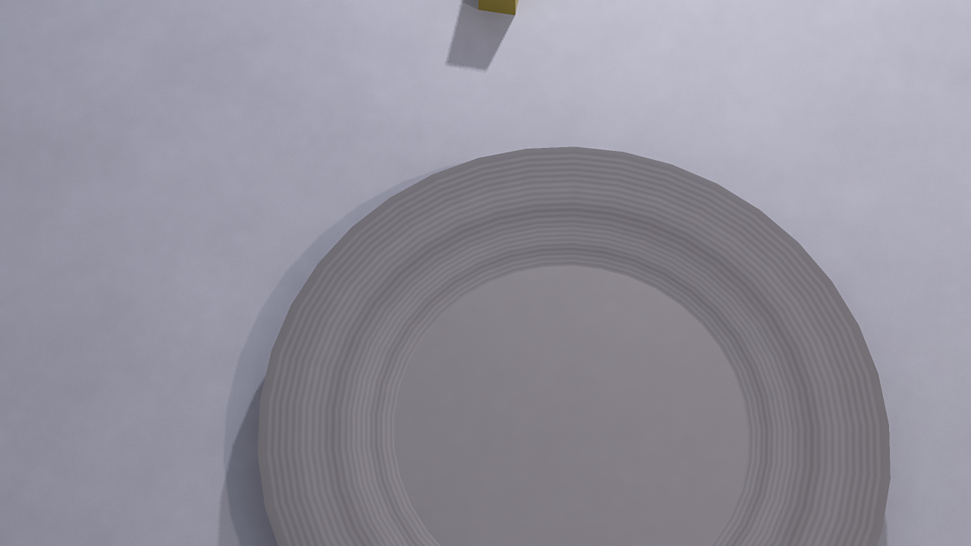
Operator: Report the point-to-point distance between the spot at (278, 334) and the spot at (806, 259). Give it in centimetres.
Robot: 23.4
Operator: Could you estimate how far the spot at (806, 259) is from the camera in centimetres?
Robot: 50.9
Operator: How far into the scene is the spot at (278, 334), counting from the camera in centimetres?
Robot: 49.5
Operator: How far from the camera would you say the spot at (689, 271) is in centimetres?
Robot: 51.7
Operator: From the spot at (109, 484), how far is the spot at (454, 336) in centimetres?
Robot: 15.9
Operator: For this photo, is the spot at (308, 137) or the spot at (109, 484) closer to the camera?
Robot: spot at (109, 484)
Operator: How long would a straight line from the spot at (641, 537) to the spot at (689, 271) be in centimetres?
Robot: 12.2
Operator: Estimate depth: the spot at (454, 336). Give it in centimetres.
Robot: 50.9
